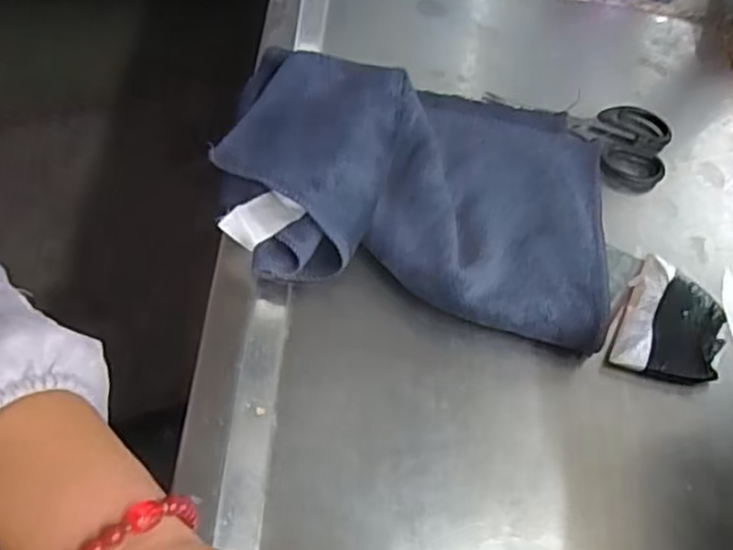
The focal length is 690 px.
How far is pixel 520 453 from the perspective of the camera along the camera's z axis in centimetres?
35.7

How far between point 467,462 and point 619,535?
0.084 metres

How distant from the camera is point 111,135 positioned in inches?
48.06

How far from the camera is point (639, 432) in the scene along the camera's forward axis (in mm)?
378

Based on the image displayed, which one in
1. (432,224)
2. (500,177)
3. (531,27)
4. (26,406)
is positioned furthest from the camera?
(531,27)

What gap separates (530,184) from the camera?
451mm

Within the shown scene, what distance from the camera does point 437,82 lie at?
1.663ft

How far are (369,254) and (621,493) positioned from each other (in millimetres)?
186

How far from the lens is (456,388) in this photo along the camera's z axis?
37.1 centimetres

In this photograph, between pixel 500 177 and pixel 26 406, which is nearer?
pixel 26 406

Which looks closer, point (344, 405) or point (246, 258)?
point (344, 405)

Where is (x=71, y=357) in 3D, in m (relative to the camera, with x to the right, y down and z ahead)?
(-0.131, 0.037, 0.309)

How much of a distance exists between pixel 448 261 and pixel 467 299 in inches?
0.93

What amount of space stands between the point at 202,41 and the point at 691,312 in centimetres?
113.2

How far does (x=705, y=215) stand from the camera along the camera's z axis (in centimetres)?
46.9

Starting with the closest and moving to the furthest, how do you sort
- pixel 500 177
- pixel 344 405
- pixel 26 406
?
pixel 26 406 → pixel 344 405 → pixel 500 177

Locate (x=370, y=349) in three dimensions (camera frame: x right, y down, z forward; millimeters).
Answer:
(2, 41, 377)

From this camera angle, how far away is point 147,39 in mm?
1324

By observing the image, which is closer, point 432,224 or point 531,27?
point 432,224

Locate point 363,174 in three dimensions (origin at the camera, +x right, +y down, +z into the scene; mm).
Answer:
(-2, -58, 397)

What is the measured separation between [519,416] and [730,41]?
39.4 cm

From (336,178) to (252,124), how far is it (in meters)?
0.086

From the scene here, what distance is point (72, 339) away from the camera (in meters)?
0.311
